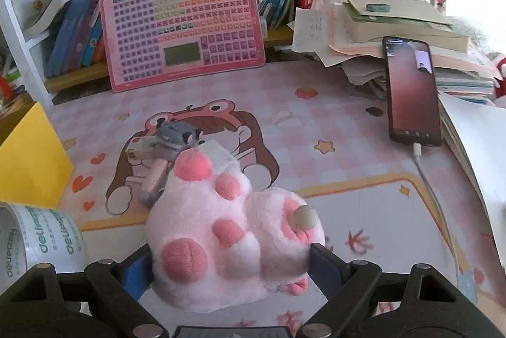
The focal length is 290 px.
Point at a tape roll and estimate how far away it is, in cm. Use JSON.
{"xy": [22, 236], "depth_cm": 12.0}
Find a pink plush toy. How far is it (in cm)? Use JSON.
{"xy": [225, 245], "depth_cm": 11.8}
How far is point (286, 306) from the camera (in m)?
0.211
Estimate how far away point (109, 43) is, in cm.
50.3
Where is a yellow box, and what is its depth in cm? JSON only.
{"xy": [15, 160], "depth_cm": 25.5}
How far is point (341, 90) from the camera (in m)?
0.431
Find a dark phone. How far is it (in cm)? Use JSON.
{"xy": [411, 79], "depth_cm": 31.2}
